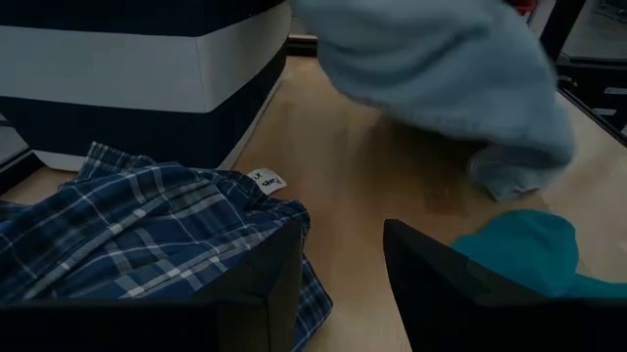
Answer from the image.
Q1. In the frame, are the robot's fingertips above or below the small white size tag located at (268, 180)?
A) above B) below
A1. B

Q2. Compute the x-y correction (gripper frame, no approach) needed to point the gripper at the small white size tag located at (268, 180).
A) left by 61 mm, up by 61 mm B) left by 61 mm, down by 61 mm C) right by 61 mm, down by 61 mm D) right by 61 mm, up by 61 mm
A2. B

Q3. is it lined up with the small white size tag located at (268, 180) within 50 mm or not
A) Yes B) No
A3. B

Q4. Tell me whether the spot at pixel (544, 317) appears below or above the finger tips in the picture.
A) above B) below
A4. B

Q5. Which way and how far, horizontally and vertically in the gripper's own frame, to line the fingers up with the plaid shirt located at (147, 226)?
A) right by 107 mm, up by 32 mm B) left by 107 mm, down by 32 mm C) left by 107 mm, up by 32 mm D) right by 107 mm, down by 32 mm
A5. B

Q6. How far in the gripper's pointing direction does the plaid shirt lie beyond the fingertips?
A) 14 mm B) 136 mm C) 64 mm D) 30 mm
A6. C

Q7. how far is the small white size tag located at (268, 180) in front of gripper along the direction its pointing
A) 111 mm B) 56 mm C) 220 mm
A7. C

